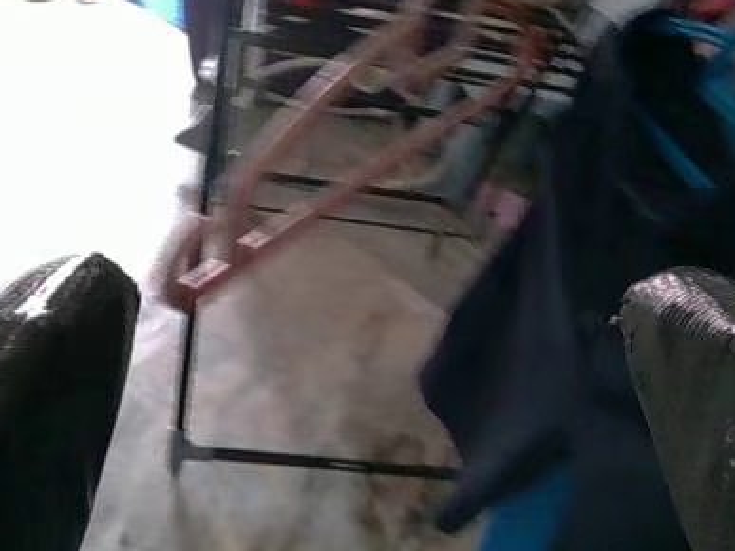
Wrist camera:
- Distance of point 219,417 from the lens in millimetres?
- 1052 mm
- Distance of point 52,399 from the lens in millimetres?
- 72 mm
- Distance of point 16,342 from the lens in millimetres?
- 70 mm
